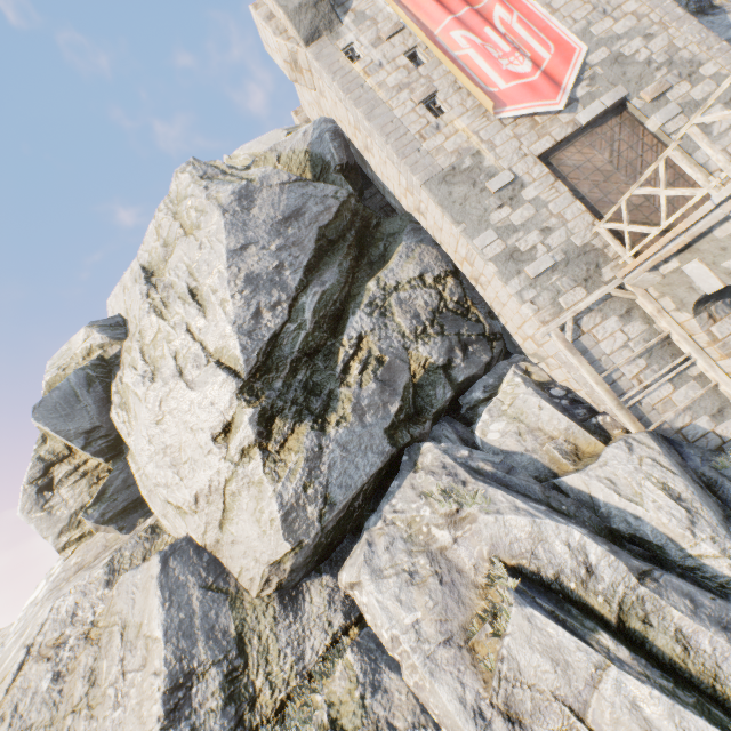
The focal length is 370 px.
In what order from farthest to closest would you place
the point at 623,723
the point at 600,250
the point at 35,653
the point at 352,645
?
the point at 35,653
the point at 600,250
the point at 352,645
the point at 623,723

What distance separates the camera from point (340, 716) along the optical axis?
7.03 meters

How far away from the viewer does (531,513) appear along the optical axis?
713cm

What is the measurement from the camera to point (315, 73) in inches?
492

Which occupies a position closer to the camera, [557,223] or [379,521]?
[379,521]

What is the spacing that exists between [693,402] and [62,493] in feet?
70.4

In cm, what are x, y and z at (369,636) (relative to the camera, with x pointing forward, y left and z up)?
(790, -9, -586)

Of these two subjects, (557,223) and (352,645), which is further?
(557,223)

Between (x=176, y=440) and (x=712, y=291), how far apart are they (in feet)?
44.1

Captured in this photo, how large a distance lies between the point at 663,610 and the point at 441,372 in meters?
6.48

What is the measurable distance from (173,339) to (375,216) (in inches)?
316

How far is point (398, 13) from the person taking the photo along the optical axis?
1155cm

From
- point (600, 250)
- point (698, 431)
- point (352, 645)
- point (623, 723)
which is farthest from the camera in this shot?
point (600, 250)

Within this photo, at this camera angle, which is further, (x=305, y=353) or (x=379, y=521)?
(x=305, y=353)

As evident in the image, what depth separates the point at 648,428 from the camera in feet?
27.9

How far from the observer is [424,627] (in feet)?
23.0

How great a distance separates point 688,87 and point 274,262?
40.9 feet

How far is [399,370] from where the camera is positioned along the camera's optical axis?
33.3 ft

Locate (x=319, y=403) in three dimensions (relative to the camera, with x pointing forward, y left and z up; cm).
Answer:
(970, 123, -102)

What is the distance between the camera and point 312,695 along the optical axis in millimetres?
7434

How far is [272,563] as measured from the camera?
8.74m

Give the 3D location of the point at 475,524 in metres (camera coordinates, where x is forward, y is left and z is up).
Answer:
(7.57, -2.28, -3.30)

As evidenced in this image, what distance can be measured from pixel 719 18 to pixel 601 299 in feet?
36.8
